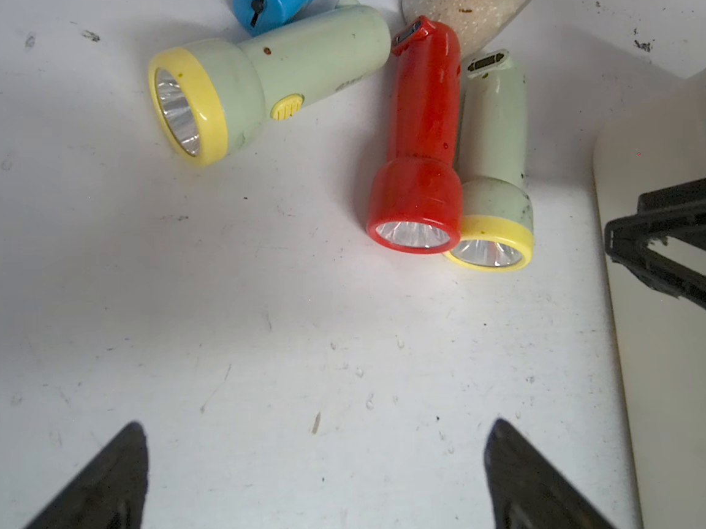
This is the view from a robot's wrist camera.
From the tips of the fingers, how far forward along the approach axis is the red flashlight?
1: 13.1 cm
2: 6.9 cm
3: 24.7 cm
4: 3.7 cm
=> 1
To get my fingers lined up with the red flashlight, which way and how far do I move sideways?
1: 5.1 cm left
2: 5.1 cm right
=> 2
